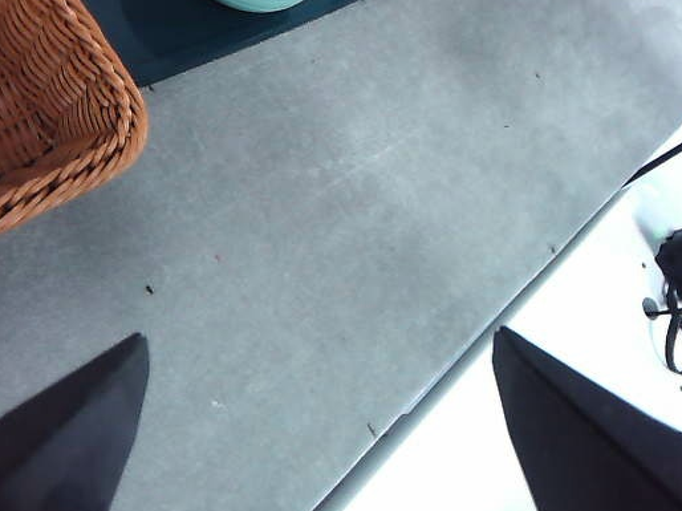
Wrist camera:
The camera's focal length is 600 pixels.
tcp to the basket at [35, 105] along the approach axis, how far
In inches, please. A rough figure will do. 8 inches
Relative to my fingertips, how far to the side is the basket at [35, 105] in inches? A rough figure will do. left by 6 inches
